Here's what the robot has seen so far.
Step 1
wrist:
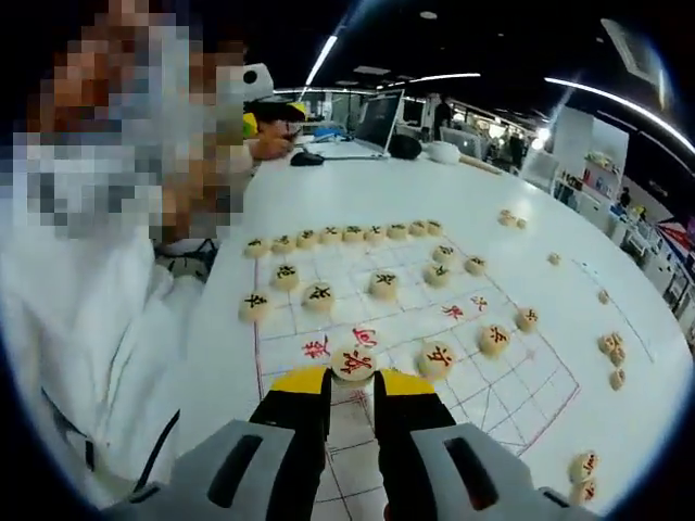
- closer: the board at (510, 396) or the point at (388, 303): the board at (510, 396)
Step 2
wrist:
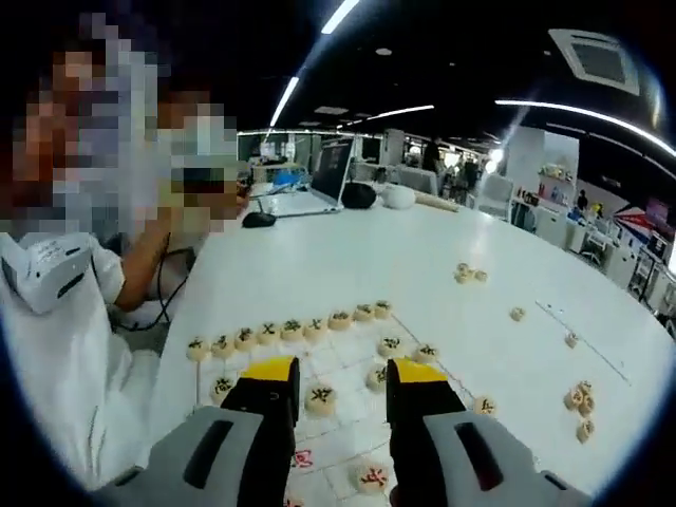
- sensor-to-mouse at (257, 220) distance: 0.59 metres
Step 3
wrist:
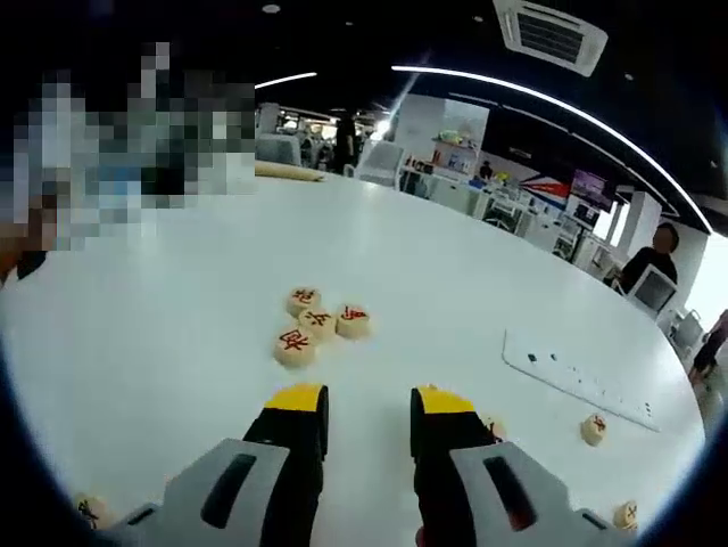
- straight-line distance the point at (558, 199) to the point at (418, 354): 5.47 metres
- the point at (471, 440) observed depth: 0.06 metres
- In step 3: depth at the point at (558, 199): 3.64 metres
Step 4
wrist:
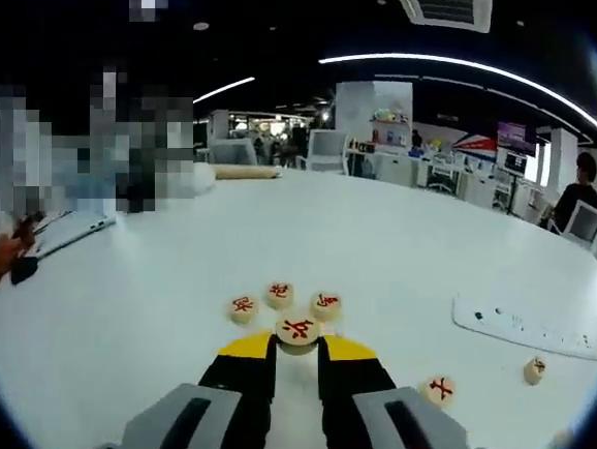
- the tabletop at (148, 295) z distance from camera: 0.19 metres
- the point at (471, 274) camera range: 0.22 metres
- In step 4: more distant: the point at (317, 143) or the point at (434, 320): the point at (317, 143)
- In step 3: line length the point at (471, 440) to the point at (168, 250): 0.33 metres
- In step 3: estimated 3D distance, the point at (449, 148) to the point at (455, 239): 3.50 metres
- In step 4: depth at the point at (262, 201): 0.50 metres
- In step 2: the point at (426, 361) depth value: 0.21 metres
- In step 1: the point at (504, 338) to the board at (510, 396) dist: 0.05 metres
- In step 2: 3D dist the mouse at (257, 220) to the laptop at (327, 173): 0.37 metres
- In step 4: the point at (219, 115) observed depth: 4.53 metres
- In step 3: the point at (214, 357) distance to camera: 0.13 metres
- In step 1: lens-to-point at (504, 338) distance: 0.15 metres
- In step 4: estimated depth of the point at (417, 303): 0.19 metres
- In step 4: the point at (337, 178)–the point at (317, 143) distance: 1.65 metres
